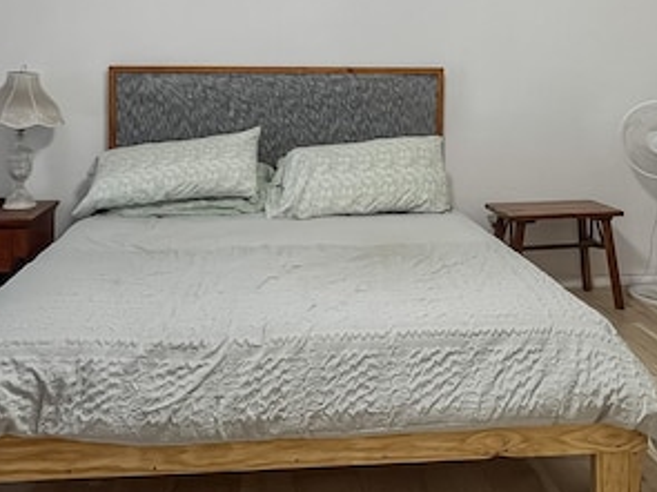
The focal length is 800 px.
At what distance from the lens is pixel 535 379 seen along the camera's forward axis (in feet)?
6.66

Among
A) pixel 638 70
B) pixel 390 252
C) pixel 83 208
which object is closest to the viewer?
pixel 390 252

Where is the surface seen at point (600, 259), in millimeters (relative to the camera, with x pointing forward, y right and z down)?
(4454, 1492, 61)

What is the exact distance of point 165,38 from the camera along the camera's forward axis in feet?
13.0

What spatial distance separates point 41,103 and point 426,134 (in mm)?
1905

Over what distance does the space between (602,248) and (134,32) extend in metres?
2.62

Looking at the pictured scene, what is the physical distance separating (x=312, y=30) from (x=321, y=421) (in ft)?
8.34

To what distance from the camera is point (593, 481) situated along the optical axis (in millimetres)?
2181

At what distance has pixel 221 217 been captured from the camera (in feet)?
11.4

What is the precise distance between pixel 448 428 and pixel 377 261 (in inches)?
30.4

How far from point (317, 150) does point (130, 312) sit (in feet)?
5.90

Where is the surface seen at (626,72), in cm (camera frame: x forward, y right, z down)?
(426, 161, -94)

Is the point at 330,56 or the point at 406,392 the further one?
the point at 330,56

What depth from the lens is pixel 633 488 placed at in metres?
2.17

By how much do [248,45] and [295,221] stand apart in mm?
1134

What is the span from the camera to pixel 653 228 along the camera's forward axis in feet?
14.5

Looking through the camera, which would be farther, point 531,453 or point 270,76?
point 270,76

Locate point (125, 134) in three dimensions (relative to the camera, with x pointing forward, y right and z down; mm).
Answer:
(3967, -1016, -564)

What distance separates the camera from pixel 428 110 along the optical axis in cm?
410

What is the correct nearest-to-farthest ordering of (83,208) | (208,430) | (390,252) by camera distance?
(208,430) < (390,252) < (83,208)

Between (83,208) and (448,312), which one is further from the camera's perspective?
(83,208)

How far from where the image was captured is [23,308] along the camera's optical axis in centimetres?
218

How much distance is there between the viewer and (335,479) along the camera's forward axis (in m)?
2.44
